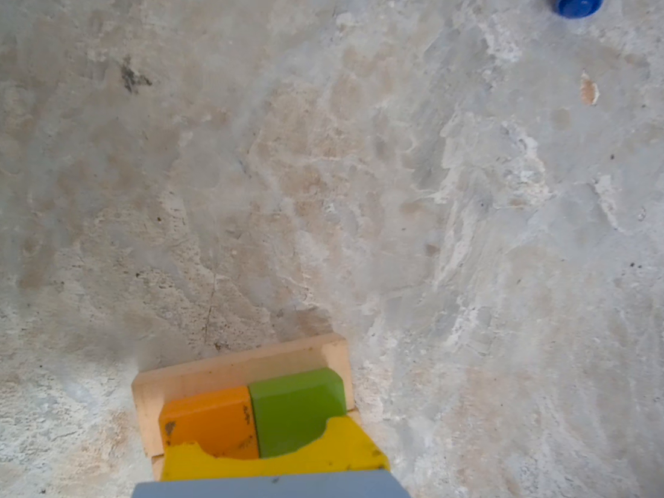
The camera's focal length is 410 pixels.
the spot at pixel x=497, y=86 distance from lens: 18cm.
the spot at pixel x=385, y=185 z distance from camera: 16cm.
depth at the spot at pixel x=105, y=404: 13cm.
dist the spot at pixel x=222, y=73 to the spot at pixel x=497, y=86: 11cm.
